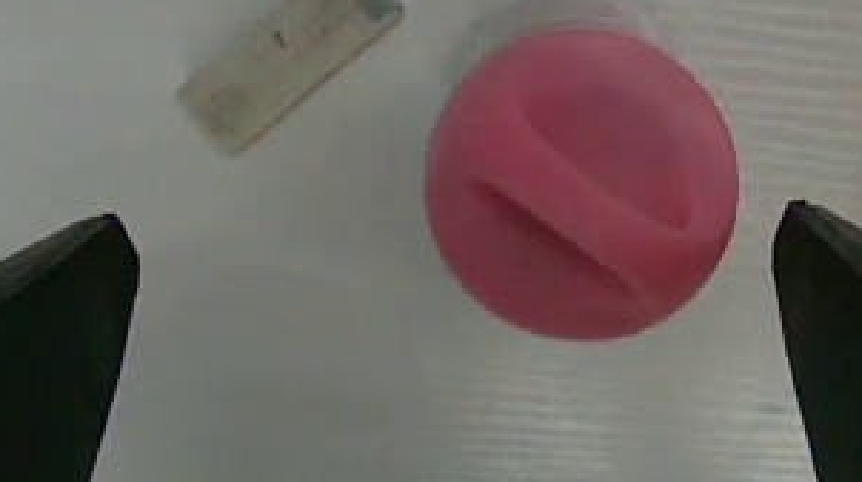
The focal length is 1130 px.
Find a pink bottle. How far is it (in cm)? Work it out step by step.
Pixel: (583, 166)
Edges: (445, 105), (723, 251)
Size in pixels = sqrt((723 - 445)^2 + (251 - 105)^2) = 314 px
Real size ≈ 4.0 cm
Distance = focal length * real size / size in pixels = 1130 * 4.0 / 314 = 14.4 cm
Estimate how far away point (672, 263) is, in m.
0.140
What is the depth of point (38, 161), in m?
0.275
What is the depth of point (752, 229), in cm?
26.6
